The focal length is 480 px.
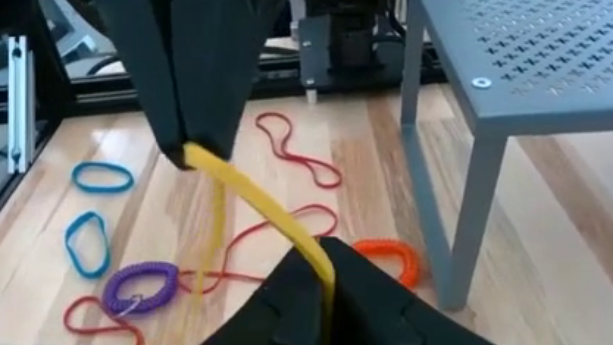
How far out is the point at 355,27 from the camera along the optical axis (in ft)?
1.75

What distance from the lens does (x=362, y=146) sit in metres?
0.48

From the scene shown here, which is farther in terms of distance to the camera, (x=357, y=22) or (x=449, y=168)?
(x=357, y=22)

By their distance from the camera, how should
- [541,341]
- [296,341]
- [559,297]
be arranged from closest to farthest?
[296,341] < [541,341] < [559,297]

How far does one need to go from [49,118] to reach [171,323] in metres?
0.36

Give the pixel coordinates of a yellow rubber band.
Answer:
[266, 204]

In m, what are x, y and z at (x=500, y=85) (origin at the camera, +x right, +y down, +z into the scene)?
(0.096, -0.043, 0.243)

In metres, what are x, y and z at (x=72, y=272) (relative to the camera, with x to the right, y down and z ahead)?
(-0.187, 0.080, 0.369)

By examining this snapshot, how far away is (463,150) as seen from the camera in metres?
0.46

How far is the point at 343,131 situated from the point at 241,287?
21.7 cm

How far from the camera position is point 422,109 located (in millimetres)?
519

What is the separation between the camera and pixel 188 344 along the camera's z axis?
1.025ft

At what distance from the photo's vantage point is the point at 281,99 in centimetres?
56.5

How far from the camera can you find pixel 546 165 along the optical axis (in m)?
0.43

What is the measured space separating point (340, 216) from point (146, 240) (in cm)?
16.4

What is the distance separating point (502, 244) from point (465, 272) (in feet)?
0.28

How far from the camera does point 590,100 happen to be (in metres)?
0.23
